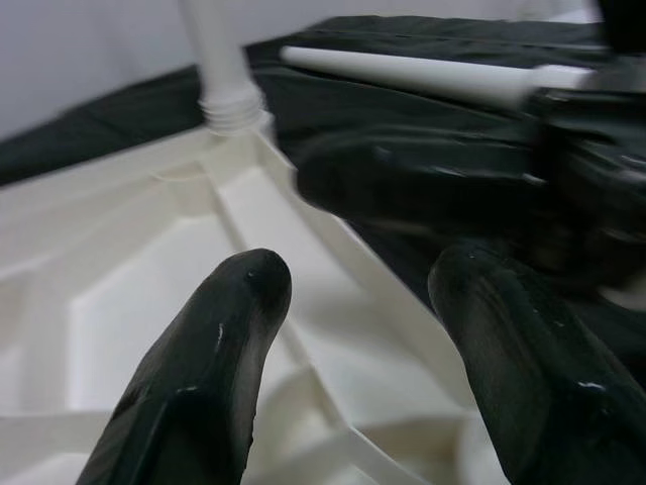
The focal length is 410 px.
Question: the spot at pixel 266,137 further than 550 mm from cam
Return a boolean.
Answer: False

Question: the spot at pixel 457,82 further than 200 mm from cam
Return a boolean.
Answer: True

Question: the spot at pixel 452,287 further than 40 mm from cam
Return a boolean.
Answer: True

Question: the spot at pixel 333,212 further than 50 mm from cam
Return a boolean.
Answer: True

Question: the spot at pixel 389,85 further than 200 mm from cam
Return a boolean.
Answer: True

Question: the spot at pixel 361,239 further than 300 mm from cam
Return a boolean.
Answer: False

